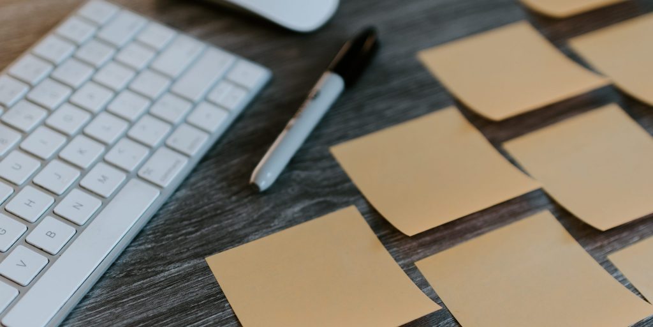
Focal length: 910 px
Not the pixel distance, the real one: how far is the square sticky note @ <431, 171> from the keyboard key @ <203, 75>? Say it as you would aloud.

One hundred thirty-one millimetres.

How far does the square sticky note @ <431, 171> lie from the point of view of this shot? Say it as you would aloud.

Four hundred sixty-one millimetres.

